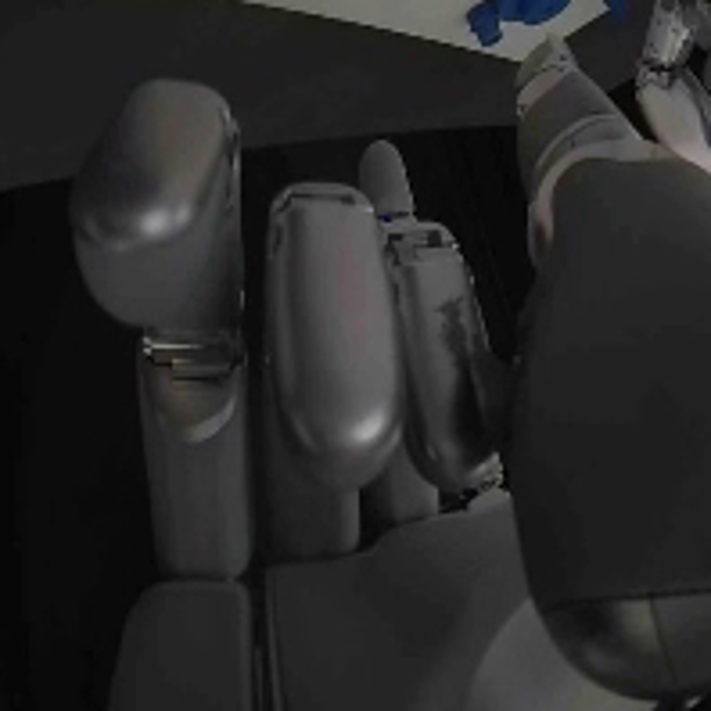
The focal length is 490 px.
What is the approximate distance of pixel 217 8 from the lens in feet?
0.636

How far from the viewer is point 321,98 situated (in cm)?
33.0

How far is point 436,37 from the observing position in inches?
11.43

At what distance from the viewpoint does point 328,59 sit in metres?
0.276

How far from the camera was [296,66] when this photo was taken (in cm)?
27.0

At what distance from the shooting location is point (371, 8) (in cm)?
23.2

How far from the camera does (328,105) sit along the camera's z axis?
346mm

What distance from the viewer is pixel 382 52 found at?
0.292 m

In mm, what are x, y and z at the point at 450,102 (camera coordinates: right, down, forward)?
(87, -197, 439)

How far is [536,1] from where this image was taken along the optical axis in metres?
0.242
